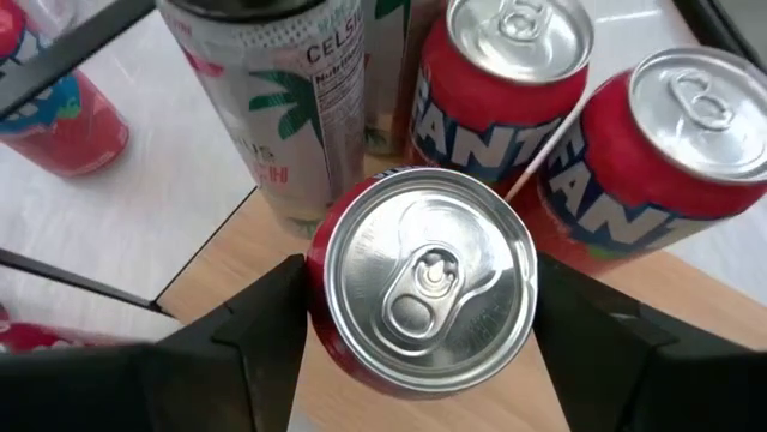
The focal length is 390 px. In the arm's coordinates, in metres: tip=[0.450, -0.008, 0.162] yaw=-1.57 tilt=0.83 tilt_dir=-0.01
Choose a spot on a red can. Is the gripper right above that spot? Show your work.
Red can: pixel (420, 279)
Going straight down, the gripper lands at: (420, 281)
Gap right in the image ≈ -0.002 m
Gap up in the image ≈ -0.002 m
Image right, in the arm's axes = (cos(yaw), sin(yaw)) = (cos(-1.57), sin(-1.57)) = (0.001, -1.000)
Image up, in the arm's axes = (-sin(yaw), cos(yaw)) = (1.000, 0.001)
Move = gap right * image right + gap up * image up = -0.002 * (0.001, -1.000) + (-0.002) * (1.000, 0.001) = (-0.002, 0.002) m
Goal = tip + move = (0.450, -0.008) + (-0.002, 0.002) = (0.448, -0.006) m
Distance to move = sqrt((-0.002)^2 + 0.002^2) = 0.003 m
Lined up (within 0.02 m)? 0.003 < 0.02, so yes
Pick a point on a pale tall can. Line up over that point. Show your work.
Pale tall can: pixel (282, 96)
Going straight down, the gripper lands at: (420, 281)
Gap right in the image ≈ -0.041 m
Gap up in the image ≈ 0.050 m
Image right, in the arm's axes = (cos(yaw), sin(yaw)) = (cos(-1.57), sin(-1.57)) = (0.001, -1.000)
Image up, in the arm's axes = (-sin(yaw), cos(yaw)) = (1.000, 0.001)
Move = gap right * image right + gap up * image up = -0.041 * (0.001, -1.000) + 0.050 * (1.000, 0.001) = (0.050, 0.041) m
Goal = tip + move = (0.450, -0.008) + (0.050, 0.041) = (0.500, 0.033) m
Distance to move = sqrt(0.050^2 + 0.041^2) = 0.065 m
Lined up before the move (within 0.02 m)? 0.065 >= 0.02, so no
